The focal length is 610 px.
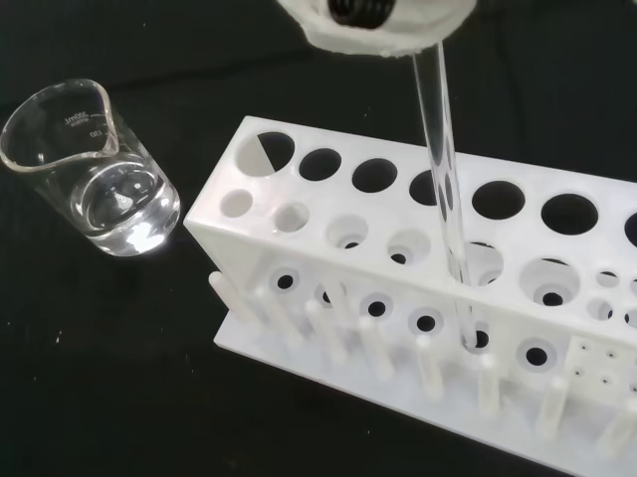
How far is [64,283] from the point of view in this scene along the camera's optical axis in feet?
1.34

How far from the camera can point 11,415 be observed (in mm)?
364

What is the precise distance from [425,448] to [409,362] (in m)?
0.04

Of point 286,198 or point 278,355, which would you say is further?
point 278,355

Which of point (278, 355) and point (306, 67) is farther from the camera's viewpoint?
point (306, 67)

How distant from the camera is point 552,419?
266 mm

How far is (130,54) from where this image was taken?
0.52 metres

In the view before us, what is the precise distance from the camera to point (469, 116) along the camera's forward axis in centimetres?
40.3

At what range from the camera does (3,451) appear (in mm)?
353

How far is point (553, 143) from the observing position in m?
0.38

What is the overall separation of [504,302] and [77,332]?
10.66 inches

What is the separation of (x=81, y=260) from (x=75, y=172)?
0.09 meters

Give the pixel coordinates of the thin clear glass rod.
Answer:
[445,199]

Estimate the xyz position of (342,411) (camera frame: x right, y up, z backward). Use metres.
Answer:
(0.011, -0.091, -0.320)

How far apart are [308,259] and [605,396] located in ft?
0.49

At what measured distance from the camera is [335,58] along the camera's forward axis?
46.1 centimetres

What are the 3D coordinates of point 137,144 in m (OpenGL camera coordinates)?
(-0.111, 0.058, -0.368)

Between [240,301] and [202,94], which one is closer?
[240,301]
